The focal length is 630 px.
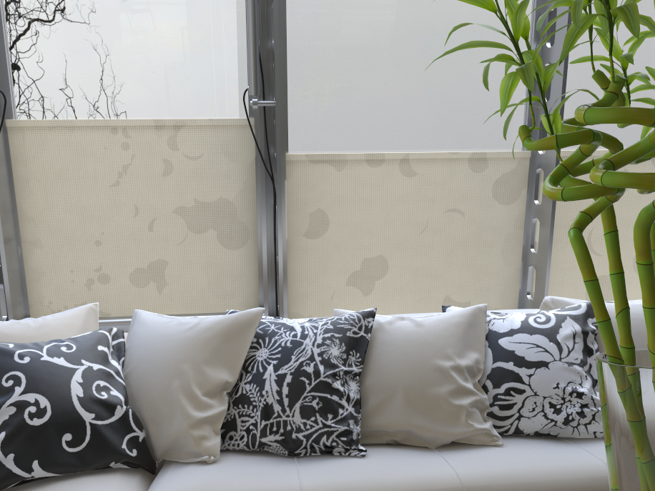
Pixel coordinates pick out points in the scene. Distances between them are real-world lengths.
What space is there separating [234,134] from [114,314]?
1253 mm

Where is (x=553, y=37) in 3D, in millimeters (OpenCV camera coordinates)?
(1290, -1186, 3600)

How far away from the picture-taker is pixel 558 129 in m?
0.99

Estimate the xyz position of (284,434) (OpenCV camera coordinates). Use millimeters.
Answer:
(-138, 616, 2066)

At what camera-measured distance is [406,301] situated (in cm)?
386

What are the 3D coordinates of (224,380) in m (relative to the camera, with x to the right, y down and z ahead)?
(-0.34, 0.45, 2.12)

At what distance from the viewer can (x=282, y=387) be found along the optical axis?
2.09m

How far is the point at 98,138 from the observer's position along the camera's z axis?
3.41 meters

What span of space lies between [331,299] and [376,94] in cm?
123

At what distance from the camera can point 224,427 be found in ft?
6.96

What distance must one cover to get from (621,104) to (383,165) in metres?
2.63

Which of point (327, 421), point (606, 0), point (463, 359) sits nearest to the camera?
point (606, 0)

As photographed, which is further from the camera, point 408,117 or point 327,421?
point 408,117

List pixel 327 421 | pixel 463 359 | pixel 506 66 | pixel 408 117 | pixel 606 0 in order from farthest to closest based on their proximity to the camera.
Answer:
pixel 408 117 → pixel 463 359 → pixel 327 421 → pixel 506 66 → pixel 606 0

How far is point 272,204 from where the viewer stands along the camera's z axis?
3.65m

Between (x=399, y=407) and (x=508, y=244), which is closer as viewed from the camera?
(x=399, y=407)

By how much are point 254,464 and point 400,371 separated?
0.58 m

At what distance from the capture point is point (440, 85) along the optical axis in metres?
3.62

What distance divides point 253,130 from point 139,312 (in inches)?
55.0

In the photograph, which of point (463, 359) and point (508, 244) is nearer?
point (463, 359)

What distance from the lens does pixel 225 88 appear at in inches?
137

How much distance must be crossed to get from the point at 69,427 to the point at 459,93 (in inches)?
107

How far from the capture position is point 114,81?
3413 millimetres
